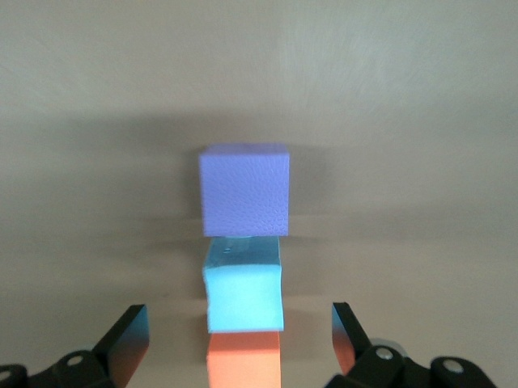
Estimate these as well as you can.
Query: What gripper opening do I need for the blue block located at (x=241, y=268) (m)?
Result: The blue block located at (x=241, y=268) is roughly 0.051 meters across.
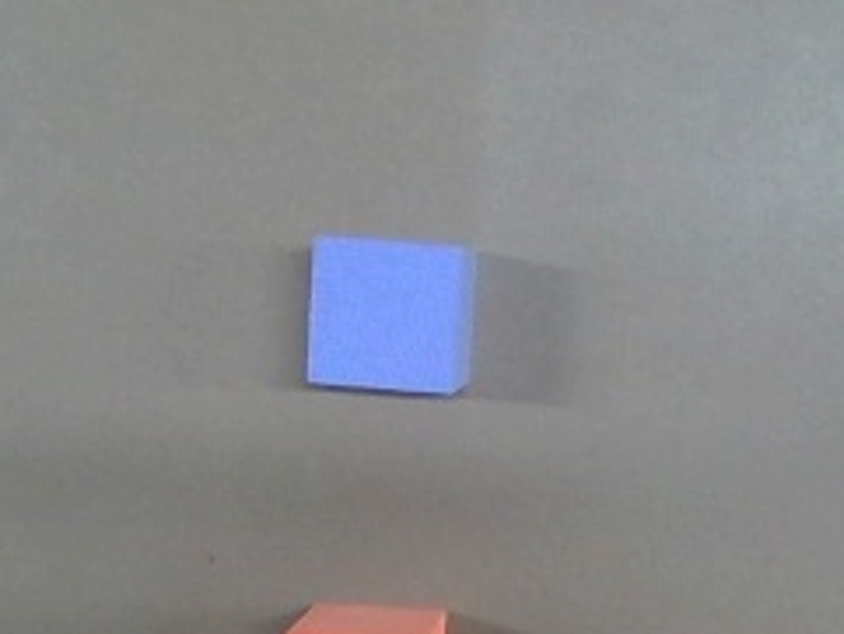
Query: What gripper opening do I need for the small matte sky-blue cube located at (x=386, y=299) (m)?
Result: The small matte sky-blue cube located at (x=386, y=299) is roughly 0.066 meters across.
